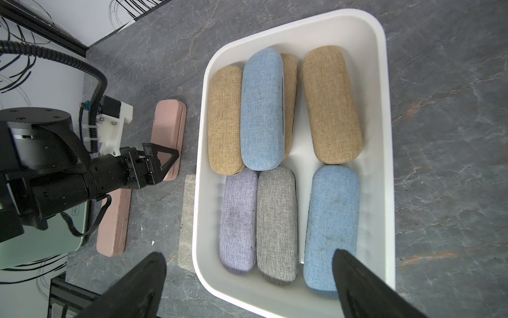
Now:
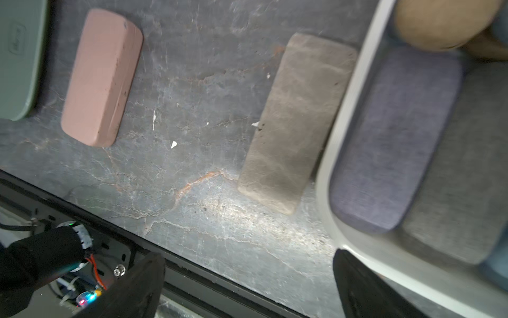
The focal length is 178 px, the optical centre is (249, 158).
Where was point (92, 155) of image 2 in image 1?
[114, 261]
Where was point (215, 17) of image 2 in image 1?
hidden
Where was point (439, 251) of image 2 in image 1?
[274, 278]
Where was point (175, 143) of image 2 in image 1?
[153, 242]
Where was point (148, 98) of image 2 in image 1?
[137, 218]
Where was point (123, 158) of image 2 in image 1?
[129, 258]
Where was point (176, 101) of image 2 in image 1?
[150, 216]
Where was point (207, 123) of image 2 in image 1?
[166, 225]
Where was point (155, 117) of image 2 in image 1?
[142, 228]
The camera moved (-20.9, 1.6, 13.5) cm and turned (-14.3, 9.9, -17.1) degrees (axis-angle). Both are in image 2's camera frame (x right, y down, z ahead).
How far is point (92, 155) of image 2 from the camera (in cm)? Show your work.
In image 1: (114, 261)
Lens distortion: small, but non-square pixels can throw off triangulation
Estimated depth: about 27.4 cm
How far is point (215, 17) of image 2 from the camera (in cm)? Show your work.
In image 1: hidden, so can't triangulate
Estimated depth: about 22.3 cm
